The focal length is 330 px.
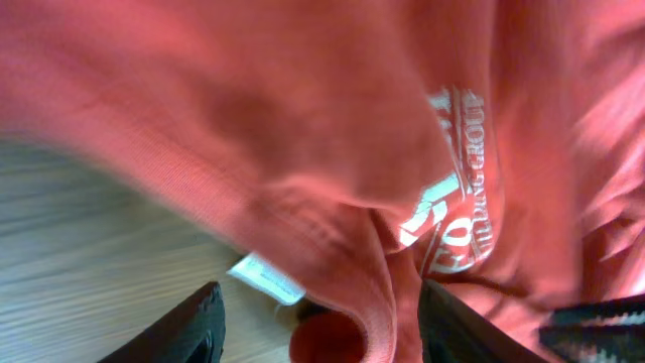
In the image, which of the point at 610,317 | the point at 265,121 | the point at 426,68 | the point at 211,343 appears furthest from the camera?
the point at 610,317

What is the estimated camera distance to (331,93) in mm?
124

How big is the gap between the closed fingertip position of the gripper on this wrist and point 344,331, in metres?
0.068

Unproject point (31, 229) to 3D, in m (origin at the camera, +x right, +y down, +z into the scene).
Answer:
(-0.087, 0.014, 0.097)

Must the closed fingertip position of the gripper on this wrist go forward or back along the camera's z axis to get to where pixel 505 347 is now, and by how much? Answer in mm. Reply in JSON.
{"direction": "back", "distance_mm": 36}

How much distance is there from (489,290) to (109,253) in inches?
8.36

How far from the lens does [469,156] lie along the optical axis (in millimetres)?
162

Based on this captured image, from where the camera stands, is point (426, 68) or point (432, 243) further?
point (432, 243)

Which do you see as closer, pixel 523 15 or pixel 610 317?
pixel 523 15

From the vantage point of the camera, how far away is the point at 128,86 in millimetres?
96

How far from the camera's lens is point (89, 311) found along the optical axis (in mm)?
111

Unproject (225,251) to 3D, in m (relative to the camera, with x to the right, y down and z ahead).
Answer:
(-0.038, 0.027, 0.126)

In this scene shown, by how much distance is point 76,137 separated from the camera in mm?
94

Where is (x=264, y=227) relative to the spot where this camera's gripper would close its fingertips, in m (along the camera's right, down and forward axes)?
(-0.021, -0.017, 0.028)

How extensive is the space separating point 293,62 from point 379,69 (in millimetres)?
35

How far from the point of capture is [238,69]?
10.8cm

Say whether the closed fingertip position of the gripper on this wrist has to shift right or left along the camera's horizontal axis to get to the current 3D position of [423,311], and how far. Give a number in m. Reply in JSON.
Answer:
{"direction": "right", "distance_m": 0.029}

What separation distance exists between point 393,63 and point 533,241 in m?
0.171

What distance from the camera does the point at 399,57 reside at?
0.132m

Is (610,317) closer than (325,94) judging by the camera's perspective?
No

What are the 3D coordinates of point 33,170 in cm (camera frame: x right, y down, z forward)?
(-8.3, -0.3, 9.3)

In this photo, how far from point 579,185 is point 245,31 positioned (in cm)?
24.6

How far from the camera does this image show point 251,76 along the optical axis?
111 millimetres

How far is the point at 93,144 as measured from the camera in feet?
0.314

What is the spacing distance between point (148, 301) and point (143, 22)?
0.094m

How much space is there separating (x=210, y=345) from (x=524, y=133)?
0.629 ft

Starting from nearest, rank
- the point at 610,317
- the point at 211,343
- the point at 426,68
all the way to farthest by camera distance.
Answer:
the point at 211,343 → the point at 426,68 → the point at 610,317
